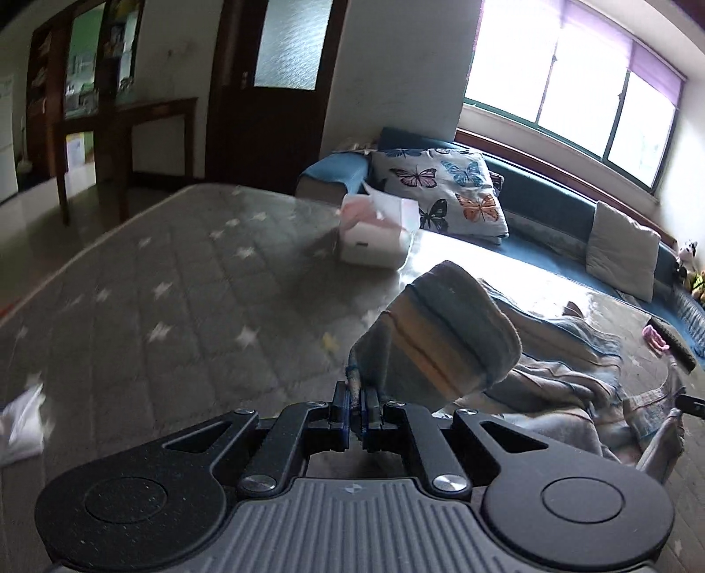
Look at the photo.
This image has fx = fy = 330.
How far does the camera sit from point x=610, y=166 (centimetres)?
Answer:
Roughly 194.9 cm from the viewpoint.
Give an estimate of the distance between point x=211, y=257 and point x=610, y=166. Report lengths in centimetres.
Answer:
Close to 302.9 cm.
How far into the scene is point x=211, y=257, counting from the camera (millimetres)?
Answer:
Estimated at 385 mm.
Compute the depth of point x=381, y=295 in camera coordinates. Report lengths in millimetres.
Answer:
Depth: 384 mm.
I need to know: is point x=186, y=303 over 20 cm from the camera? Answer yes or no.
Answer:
yes
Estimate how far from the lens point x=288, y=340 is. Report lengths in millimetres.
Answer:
It's 301 mm away.
